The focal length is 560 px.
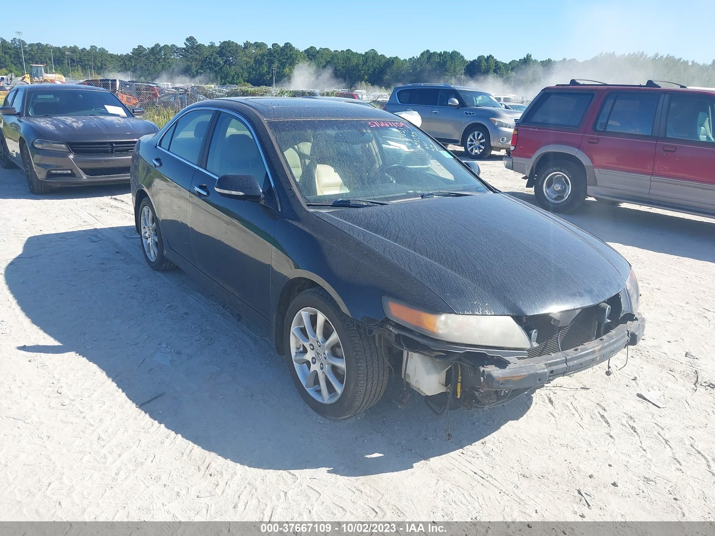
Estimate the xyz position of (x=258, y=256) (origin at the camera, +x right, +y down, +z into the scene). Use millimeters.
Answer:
(-629, -72, 3562)

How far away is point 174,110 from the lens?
19156 mm

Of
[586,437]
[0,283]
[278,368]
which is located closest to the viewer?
[586,437]

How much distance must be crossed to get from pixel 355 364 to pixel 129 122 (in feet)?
27.4

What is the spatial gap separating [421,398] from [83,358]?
7.78 feet

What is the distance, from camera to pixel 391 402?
3.43 meters

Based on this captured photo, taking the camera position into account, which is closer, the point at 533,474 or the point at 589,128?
the point at 533,474

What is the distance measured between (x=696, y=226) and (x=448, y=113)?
821 centimetres

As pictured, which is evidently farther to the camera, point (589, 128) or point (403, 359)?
point (589, 128)

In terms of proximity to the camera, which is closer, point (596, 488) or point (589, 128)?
point (596, 488)

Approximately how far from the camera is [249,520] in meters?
2.54

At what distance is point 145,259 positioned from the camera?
18.8 feet

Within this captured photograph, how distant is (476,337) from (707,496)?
1.38m

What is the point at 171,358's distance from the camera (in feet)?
13.0

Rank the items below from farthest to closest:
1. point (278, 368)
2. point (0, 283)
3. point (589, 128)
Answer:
point (589, 128), point (0, 283), point (278, 368)

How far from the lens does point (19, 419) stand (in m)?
3.23

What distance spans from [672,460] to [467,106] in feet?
43.1

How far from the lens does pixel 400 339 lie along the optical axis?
2691 millimetres

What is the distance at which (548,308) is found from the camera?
2.75 meters

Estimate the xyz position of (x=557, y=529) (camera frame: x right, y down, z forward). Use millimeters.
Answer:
(897, 1176, 2512)

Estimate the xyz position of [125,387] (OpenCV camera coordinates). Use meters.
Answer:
(-1.49, 0.77, 3.58)

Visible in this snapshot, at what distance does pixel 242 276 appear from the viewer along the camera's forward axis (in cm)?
379

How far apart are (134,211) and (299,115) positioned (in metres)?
2.68
